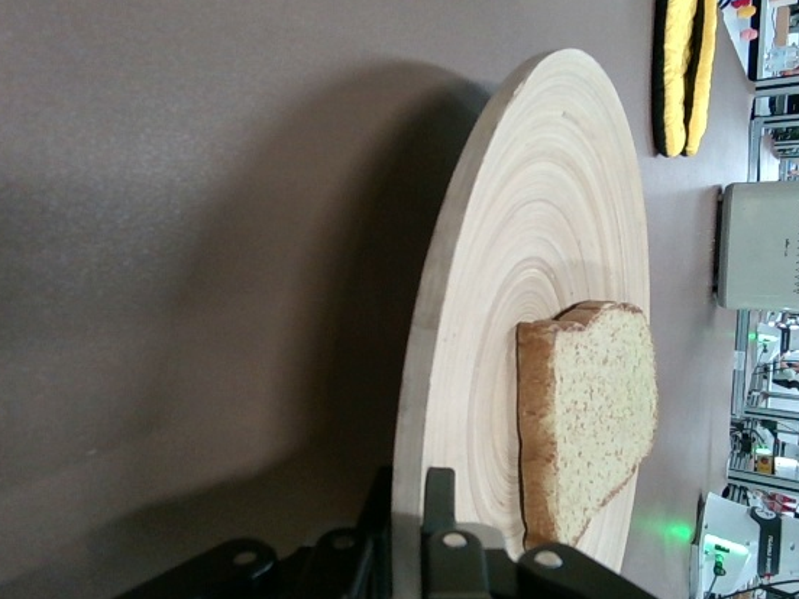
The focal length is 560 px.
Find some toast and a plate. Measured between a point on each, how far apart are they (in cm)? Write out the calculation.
Toast: pixel (589, 405), depth ≈ 28.3 cm
Plate: pixel (546, 216), depth ≈ 25.7 cm
Gap in the image plane ≈ 9.5 cm
Depth gap = 28.3 - 25.7 = 2.6 cm
Straight-line distance = sqrt(gap in the image plane^2 + depth gap^2) = sqrt(9.5^2 + 2.6^2) = 9.8 cm
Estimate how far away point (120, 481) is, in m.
0.124
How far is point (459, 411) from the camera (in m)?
0.200
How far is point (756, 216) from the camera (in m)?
1.048
